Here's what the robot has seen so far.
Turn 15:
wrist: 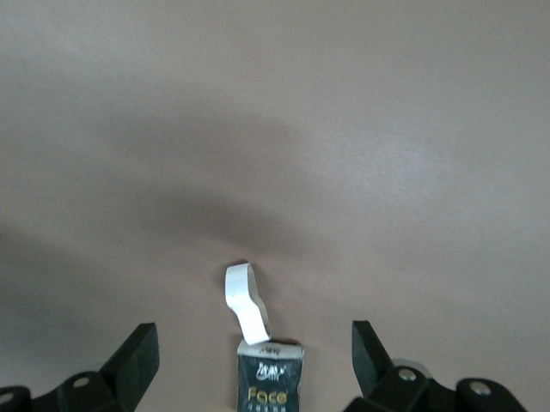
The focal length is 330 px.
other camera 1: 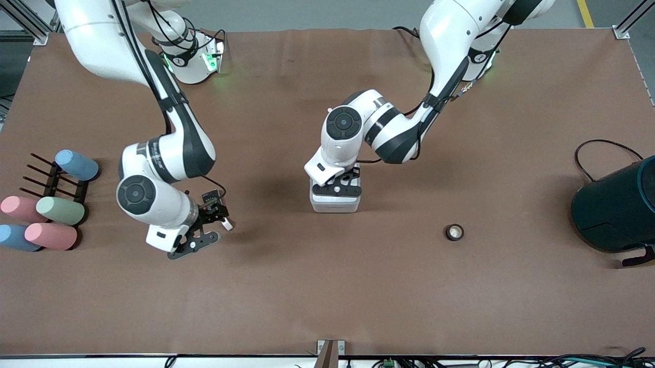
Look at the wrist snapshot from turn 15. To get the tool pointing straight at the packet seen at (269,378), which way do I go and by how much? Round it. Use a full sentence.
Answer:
To point right at the packet seen at (269,378), I need to shift 0.01m to the right and 0.09m down.
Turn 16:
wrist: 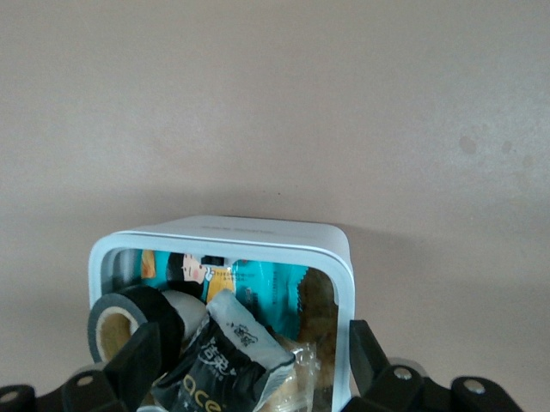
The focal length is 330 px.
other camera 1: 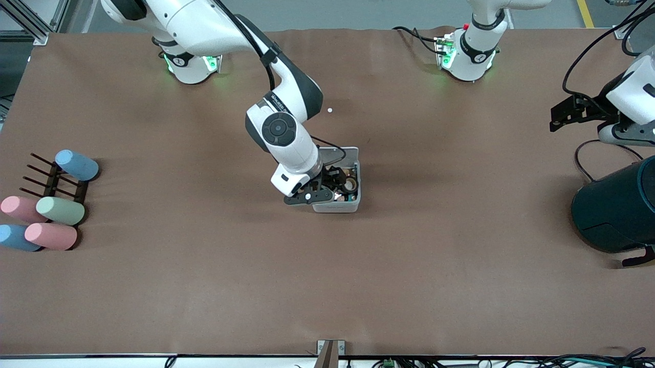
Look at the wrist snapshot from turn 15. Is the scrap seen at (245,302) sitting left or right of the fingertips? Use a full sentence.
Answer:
Relative to the gripper, the scrap seen at (245,302) is on the left.
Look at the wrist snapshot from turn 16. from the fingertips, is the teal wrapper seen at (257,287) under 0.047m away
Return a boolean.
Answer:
true
